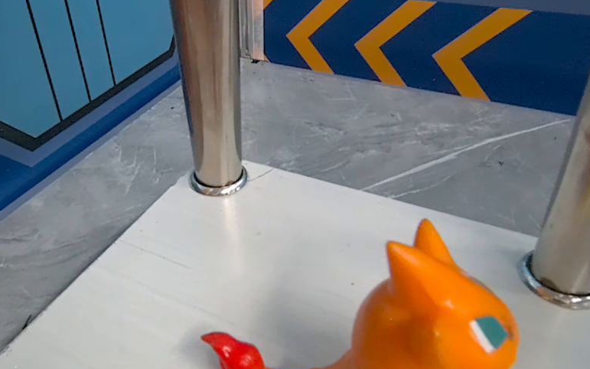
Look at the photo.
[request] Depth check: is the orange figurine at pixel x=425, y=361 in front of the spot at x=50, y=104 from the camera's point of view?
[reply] Yes
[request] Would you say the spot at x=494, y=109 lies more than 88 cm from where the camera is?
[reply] No
